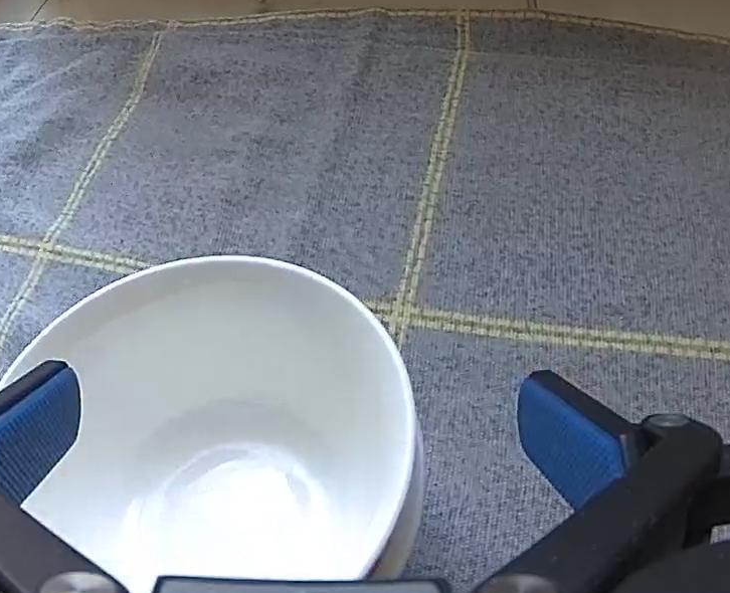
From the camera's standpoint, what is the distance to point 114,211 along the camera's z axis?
300 millimetres

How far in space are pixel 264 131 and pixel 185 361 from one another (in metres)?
0.16

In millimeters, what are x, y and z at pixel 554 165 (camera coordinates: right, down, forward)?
(74, -50, 282)

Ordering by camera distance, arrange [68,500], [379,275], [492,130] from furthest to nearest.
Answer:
[492,130]
[379,275]
[68,500]

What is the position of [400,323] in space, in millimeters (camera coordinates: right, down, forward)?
(12, 9, 256)

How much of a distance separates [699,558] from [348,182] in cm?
24.2

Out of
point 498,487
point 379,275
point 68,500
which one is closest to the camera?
point 68,500

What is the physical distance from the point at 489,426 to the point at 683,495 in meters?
0.16

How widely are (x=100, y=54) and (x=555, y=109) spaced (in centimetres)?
22.7

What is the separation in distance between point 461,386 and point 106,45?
25.4 centimetres

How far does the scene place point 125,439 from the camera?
17.5cm

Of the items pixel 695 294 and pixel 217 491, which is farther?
pixel 695 294

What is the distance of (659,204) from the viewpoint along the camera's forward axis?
0.871 feet

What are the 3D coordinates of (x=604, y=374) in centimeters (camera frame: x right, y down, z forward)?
(7.8, 2.7, 23.5)

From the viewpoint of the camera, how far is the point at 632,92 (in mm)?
296

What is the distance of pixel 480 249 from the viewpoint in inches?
10.51

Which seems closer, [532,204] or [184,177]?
[532,204]

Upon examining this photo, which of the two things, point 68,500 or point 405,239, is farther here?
point 405,239

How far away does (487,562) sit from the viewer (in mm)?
209

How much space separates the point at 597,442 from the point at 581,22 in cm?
26.7

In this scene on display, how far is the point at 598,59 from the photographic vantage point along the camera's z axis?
30.9 cm

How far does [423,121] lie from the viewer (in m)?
0.30

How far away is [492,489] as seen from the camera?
0.722ft
